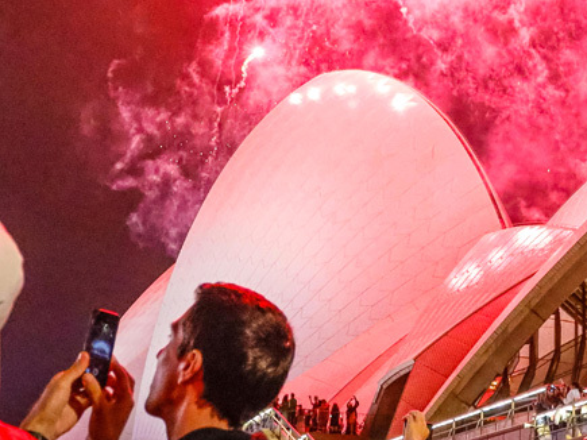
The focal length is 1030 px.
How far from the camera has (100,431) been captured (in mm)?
2394

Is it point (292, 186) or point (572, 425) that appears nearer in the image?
point (572, 425)

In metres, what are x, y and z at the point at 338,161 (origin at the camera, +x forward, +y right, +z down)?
(30.00, 1.30, -1.67)

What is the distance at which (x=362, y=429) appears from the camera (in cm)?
2428

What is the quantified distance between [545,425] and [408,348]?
12.6 meters

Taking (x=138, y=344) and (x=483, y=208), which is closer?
(x=483, y=208)

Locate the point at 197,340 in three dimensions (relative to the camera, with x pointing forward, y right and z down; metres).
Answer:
(2.23, -0.18, 0.24)

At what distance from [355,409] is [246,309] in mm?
21080

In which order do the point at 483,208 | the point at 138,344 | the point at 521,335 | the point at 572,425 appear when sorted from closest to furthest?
1. the point at 572,425
2. the point at 521,335
3. the point at 483,208
4. the point at 138,344

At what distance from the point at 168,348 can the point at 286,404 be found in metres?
19.9

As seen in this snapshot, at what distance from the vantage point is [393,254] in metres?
28.8

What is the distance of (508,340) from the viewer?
20.8m

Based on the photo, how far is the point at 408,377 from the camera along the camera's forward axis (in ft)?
79.4

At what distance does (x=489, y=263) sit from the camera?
83.2 ft

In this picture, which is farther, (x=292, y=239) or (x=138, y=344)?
(x=138, y=344)

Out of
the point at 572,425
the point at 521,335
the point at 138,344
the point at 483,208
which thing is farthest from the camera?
the point at 138,344

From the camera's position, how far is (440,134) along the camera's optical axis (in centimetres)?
3002

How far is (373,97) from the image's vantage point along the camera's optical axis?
3146 centimetres

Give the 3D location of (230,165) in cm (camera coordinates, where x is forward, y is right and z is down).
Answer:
(3376, -184, -174)

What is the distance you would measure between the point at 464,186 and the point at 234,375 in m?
27.3

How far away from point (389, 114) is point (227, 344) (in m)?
28.7

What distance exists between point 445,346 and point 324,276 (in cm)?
631

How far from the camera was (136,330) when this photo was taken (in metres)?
46.4
